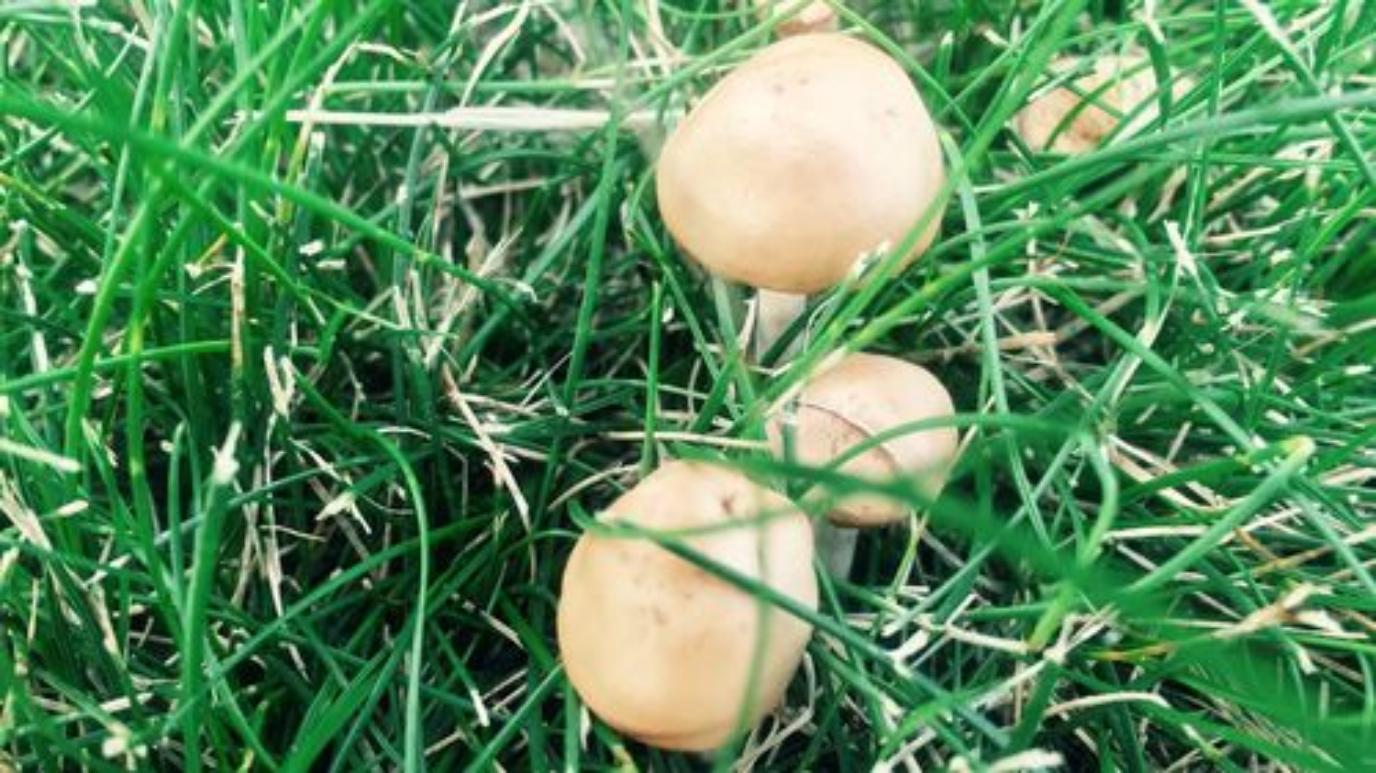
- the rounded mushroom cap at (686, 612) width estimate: 29 millimeters.
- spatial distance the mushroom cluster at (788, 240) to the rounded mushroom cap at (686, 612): 44 millimeters.
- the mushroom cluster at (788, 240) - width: 38 millimeters.
